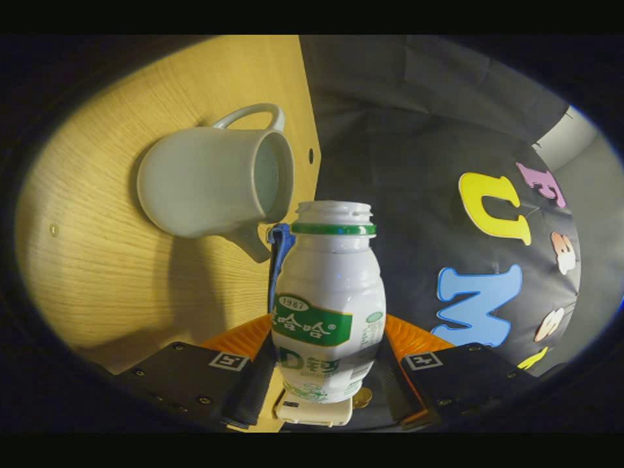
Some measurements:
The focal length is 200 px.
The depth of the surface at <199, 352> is 2.5 in.
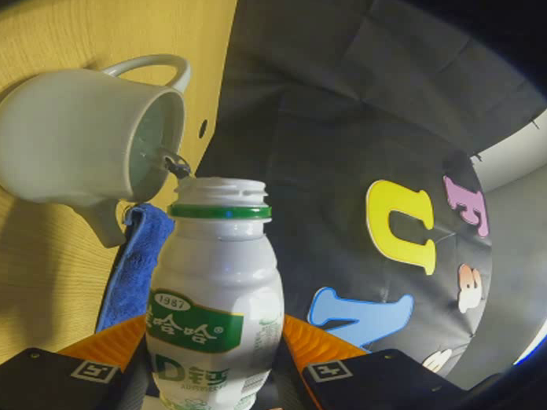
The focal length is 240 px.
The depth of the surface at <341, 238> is 24.6 in.
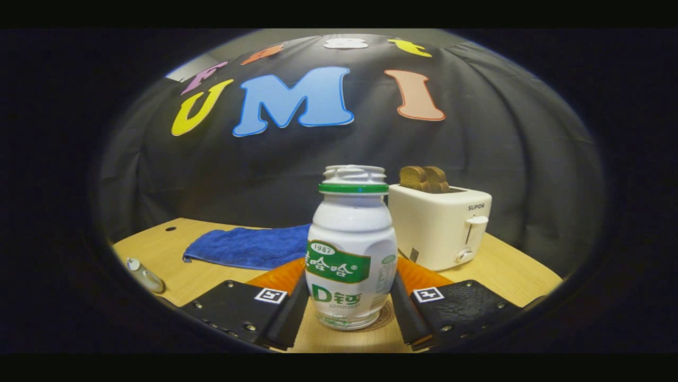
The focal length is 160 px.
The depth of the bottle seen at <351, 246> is 3.1 in.
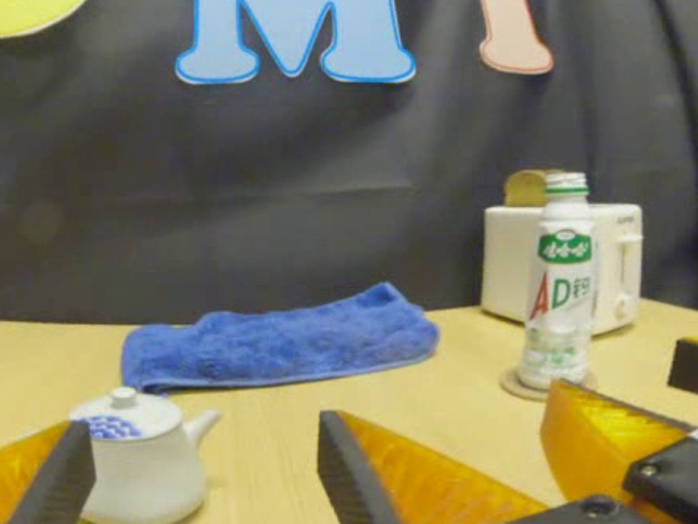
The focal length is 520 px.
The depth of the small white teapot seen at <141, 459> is 9.0 in.
